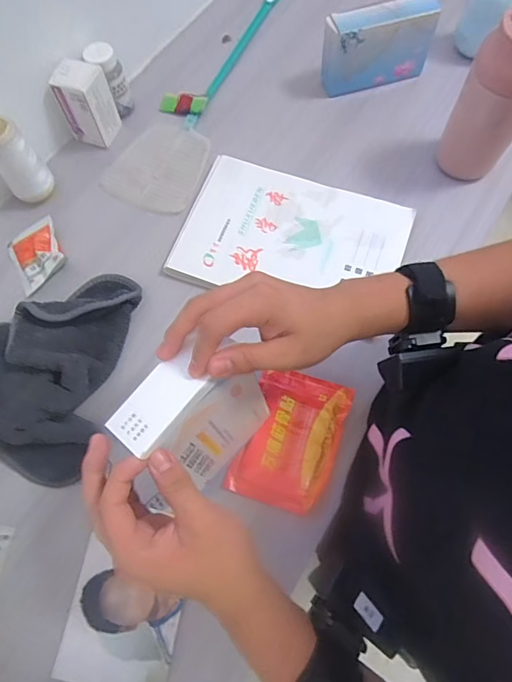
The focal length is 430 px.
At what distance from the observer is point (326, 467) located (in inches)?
16.99

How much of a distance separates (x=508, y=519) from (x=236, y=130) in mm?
535

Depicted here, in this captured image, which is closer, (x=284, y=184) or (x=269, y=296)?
(x=269, y=296)

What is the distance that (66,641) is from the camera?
388 mm

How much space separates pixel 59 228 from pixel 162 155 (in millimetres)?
170

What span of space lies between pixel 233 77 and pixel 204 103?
0.07 m

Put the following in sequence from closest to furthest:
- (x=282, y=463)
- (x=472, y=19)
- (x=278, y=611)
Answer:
(x=278, y=611) < (x=282, y=463) < (x=472, y=19)

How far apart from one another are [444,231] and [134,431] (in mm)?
611

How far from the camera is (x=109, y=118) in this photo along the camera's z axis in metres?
0.57

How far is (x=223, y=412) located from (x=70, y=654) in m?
0.26

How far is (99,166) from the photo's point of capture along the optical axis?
57.5 centimetres

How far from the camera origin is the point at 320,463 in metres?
0.43

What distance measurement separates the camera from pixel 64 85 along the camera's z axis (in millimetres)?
514

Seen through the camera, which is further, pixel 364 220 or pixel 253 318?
pixel 364 220

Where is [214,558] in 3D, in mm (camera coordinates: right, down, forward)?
(-26, 138, 274)

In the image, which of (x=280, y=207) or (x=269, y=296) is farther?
(x=280, y=207)

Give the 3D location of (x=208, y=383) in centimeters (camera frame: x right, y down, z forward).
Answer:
(-3.4, 3.0, 30.8)

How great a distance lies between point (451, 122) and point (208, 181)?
0.955ft

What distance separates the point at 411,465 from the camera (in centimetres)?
33.3

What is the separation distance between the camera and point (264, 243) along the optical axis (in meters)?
0.52

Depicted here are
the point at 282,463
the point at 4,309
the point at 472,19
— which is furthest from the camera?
the point at 472,19

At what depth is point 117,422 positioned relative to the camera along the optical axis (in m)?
0.31

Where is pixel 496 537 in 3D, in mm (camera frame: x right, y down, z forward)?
(165, 135, 297)
